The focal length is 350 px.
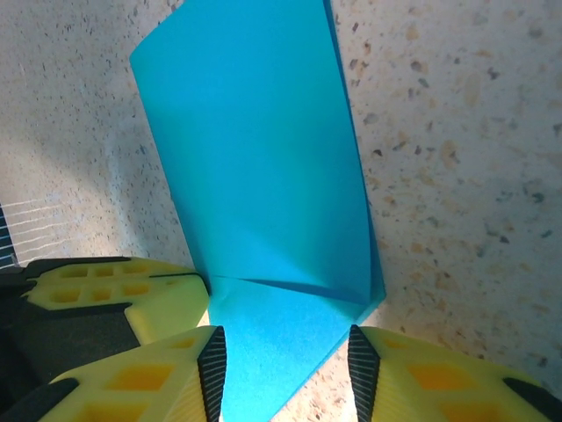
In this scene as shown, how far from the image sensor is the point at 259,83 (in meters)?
0.103

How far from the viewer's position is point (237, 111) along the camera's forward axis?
0.112m

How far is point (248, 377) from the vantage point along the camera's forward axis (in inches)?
5.97

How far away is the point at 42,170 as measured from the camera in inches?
12.15

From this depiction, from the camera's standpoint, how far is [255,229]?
122 mm

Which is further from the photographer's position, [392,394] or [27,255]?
[27,255]

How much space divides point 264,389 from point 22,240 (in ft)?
1.676

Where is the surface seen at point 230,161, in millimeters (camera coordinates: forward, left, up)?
(122, 18, 19)

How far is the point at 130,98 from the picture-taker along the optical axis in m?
0.161

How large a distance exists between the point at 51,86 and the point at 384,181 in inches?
9.86

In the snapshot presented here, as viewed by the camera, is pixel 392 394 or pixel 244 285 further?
pixel 244 285

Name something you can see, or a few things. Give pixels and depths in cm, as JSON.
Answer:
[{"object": "paper", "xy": [264, 158], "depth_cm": 11.0}]

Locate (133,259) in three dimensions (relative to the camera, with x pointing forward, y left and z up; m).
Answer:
(0.158, 0.069, -0.021)

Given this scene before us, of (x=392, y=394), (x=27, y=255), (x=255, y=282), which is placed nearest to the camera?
(x=392, y=394)

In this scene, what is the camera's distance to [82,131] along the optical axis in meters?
0.215

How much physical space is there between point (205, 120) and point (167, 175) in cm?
4.2

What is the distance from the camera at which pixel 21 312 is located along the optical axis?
11.1cm

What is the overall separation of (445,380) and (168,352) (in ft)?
0.187
